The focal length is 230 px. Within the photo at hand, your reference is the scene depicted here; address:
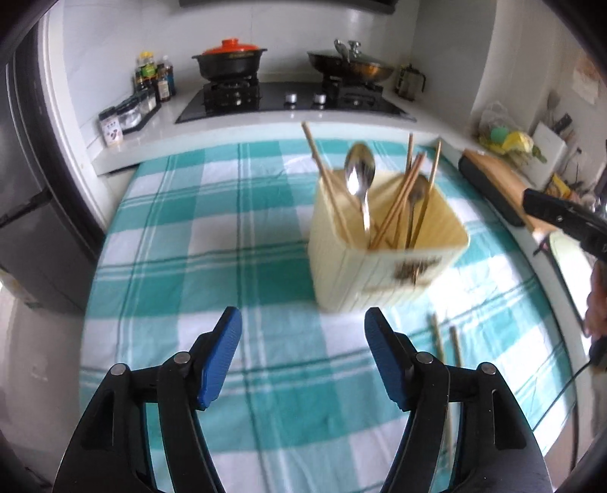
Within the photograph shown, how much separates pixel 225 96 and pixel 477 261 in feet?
2.638

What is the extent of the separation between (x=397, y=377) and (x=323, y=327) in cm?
21.0

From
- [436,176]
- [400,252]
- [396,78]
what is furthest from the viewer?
[396,78]

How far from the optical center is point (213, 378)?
7.2 cm

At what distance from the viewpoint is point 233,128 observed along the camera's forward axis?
1.582 feet

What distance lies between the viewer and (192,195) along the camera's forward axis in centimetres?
40.5

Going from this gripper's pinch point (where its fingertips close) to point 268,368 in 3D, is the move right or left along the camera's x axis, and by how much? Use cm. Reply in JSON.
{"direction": "left", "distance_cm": 3.6}

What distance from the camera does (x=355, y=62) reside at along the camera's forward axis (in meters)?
0.527

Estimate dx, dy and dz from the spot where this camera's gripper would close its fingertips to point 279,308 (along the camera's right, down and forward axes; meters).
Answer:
(-0.028, 0.036, 0.154)

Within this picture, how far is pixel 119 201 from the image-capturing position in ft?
1.779

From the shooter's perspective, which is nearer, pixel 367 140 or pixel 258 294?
pixel 258 294

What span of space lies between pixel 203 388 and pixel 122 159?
25.48 inches

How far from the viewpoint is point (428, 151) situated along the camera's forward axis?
1.971 ft

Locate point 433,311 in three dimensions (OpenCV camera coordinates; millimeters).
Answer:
(190, 87, 291)

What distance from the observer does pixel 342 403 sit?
216 mm

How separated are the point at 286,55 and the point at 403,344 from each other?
1.131m

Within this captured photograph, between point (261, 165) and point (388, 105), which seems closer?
point (261, 165)

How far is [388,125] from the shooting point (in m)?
0.566

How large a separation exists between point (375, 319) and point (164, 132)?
64.1cm

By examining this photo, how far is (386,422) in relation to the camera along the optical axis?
20.0 centimetres

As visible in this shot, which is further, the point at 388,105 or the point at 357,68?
the point at 388,105

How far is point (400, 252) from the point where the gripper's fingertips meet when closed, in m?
0.109

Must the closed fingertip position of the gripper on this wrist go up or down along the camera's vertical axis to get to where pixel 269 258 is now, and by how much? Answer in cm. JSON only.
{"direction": "up", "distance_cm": 2.5}

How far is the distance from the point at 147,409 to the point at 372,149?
0.686m

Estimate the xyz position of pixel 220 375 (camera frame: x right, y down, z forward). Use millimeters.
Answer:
(-32, 49, 80)

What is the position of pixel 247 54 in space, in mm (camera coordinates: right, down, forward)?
(-165, -601, 513)

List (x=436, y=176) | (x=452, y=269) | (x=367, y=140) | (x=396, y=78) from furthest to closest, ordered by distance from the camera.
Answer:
(x=396, y=78), (x=367, y=140), (x=436, y=176), (x=452, y=269)
